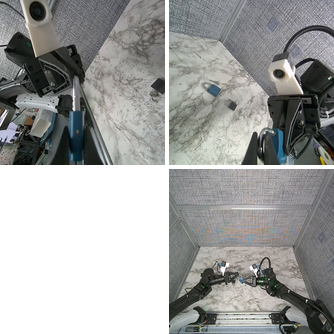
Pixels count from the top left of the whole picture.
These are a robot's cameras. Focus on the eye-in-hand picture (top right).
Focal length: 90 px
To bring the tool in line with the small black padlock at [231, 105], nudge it left.
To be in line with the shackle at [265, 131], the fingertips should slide 0.3 inches to the right.
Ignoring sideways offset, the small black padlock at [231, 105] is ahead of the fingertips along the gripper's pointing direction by 10.4 inches.
